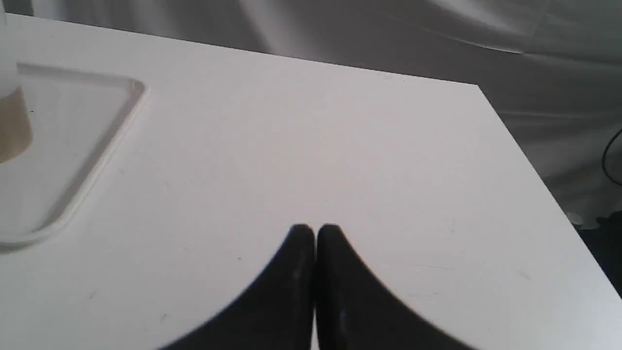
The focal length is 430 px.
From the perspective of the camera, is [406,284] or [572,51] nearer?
[406,284]

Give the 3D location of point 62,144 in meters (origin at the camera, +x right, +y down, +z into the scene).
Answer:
(-0.229, -0.019, 0.402)

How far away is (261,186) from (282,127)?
0.11 metres

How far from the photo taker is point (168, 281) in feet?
1.01

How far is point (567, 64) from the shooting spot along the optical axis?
1165mm

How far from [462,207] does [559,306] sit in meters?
0.12

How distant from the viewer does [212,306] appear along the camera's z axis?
299 millimetres

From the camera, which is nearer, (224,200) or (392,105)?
(224,200)

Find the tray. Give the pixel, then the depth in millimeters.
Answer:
[97,141], 414 millimeters

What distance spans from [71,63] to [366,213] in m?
0.39

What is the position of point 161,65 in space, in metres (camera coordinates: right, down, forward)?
(-0.194, -0.128, 0.564)

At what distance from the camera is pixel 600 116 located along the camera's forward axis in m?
1.26

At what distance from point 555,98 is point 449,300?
110.4 cm

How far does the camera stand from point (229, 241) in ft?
1.15

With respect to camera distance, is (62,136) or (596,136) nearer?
(62,136)

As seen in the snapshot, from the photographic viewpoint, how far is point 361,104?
1.948 feet

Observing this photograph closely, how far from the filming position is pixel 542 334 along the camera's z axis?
13.03 inches

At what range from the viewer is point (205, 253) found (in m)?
0.34
